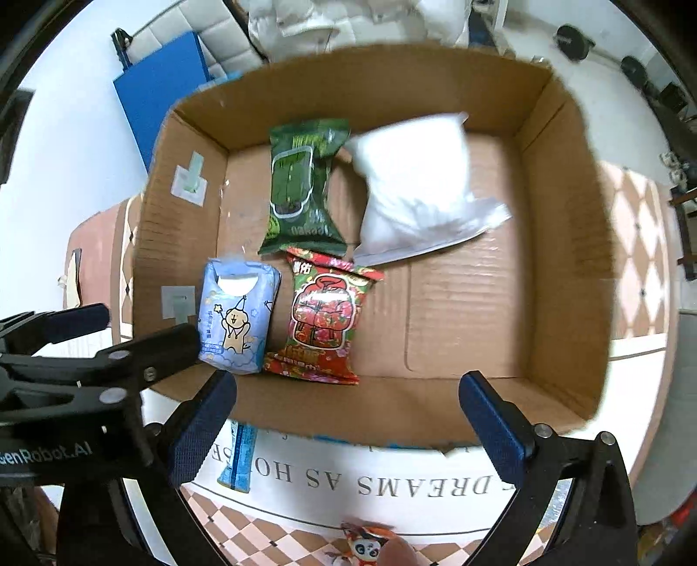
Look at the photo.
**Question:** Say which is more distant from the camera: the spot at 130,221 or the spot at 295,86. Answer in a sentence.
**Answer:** The spot at 130,221 is further away.

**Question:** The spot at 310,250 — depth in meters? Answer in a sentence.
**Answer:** It's about 0.217m away.

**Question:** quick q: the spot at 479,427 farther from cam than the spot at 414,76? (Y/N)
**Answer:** N

